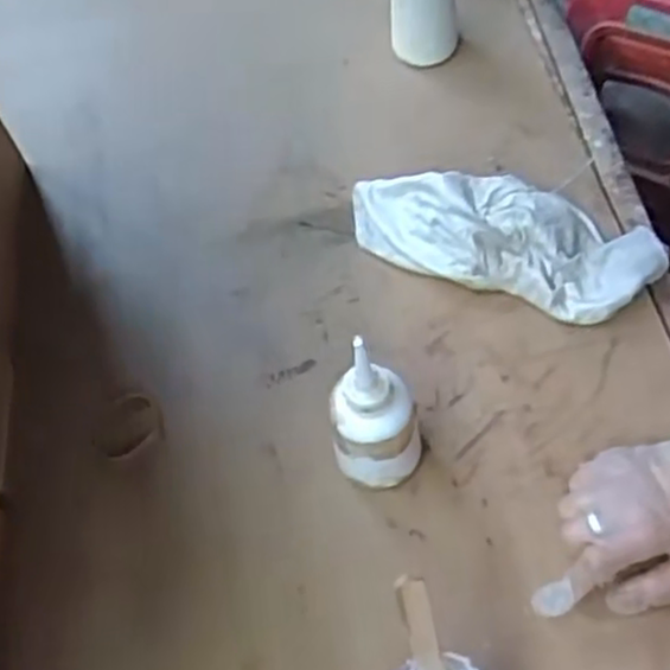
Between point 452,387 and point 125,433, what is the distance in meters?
0.255

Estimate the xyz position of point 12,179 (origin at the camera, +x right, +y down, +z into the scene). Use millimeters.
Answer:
(-286, -138, 760)

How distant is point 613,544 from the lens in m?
0.543

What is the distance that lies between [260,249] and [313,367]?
0.134 m

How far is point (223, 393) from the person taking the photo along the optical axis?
678 millimetres

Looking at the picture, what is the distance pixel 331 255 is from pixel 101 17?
42.2 centimetres

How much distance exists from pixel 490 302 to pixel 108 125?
42.4cm

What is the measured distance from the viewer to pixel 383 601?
59.0 centimetres

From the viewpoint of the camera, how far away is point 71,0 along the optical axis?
3.050 feet

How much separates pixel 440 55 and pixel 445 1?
5.6cm

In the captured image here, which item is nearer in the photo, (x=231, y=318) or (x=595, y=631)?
(x=595, y=631)

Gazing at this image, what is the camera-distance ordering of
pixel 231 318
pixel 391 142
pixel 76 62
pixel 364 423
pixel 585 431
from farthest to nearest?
pixel 76 62 → pixel 391 142 → pixel 231 318 → pixel 585 431 → pixel 364 423

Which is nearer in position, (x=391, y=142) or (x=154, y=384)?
(x=154, y=384)

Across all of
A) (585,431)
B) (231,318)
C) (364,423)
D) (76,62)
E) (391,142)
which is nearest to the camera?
(364,423)

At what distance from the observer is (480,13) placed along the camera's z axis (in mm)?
858

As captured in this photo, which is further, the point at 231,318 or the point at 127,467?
the point at 231,318

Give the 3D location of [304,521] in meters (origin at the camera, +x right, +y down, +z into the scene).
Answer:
(-0.022, 0.133, 0.615)

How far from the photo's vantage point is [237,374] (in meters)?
0.686

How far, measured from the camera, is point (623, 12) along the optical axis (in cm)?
114.6

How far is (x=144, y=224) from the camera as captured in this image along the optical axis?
787 mm

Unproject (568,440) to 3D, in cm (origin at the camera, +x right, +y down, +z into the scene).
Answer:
(17.4, 7.8, 63.2)

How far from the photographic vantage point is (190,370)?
0.696 meters

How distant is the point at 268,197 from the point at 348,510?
1.002 feet
